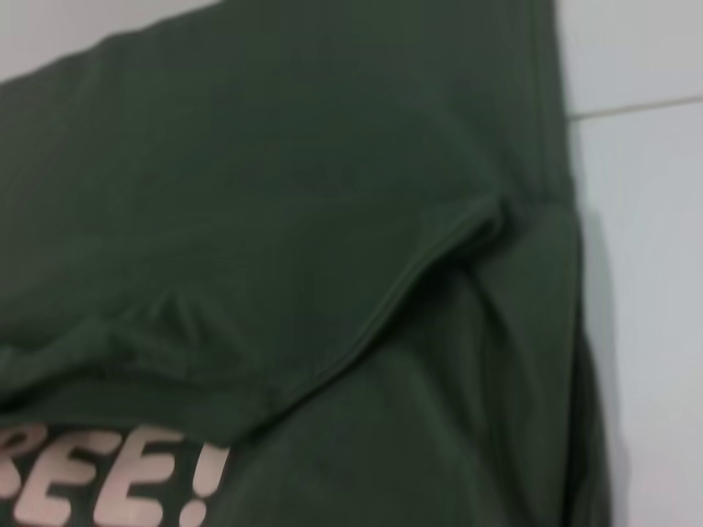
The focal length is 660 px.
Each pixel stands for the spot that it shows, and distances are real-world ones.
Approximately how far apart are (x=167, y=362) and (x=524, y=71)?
9.22 inches

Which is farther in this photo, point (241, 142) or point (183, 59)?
point (183, 59)

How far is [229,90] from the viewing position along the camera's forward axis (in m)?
0.43

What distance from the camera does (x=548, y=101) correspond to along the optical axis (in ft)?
1.07

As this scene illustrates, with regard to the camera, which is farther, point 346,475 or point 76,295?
point 76,295

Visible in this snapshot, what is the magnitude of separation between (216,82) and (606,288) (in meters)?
0.29

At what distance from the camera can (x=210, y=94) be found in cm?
44.1

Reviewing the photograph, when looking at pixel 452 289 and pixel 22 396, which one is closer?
pixel 452 289

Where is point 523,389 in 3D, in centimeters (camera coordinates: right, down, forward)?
(6.4, 4.8, 25.8)

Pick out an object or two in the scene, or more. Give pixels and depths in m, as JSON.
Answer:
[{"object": "lettering", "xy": [110, 479], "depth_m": 0.314}, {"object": "shirt", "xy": [275, 199], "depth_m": 0.366}]

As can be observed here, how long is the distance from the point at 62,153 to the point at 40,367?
0.18 m

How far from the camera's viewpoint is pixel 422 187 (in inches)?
13.00

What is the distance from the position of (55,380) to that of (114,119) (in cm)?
20.0

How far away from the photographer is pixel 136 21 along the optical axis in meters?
0.53

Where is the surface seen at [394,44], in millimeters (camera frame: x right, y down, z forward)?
(22, -131, 394)

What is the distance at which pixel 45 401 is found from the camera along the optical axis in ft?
1.16

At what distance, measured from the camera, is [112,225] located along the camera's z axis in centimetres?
40.9

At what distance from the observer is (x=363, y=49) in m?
0.40
